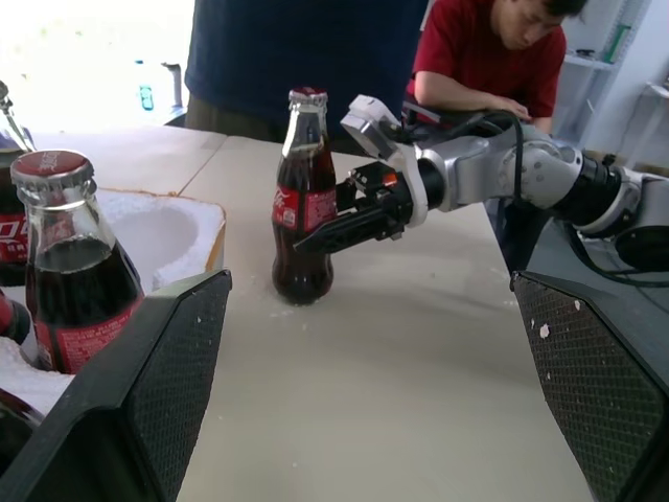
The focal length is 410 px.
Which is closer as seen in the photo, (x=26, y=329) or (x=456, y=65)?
(x=26, y=329)

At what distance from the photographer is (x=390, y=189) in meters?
0.334

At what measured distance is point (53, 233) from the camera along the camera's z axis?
178 millimetres

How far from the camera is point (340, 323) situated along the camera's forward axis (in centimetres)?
36.8

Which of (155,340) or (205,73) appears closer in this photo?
(155,340)

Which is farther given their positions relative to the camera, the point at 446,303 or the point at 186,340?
the point at 446,303

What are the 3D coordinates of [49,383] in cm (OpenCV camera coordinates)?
(-12.6, 5.8, 18.1)

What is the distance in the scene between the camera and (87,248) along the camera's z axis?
190mm

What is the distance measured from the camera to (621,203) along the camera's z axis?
350 millimetres

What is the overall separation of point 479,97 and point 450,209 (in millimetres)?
774

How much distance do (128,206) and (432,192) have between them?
0.768ft

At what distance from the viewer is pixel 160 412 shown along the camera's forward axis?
0.211 feet

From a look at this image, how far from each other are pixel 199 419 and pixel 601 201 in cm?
38.1

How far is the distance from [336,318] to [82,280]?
0.730ft

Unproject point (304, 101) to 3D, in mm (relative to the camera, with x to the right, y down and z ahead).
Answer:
(-21, -108, 297)

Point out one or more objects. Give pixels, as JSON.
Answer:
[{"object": "red shirt", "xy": [492, 52]}]

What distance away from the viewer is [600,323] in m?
0.072

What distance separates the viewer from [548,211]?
1.212 ft
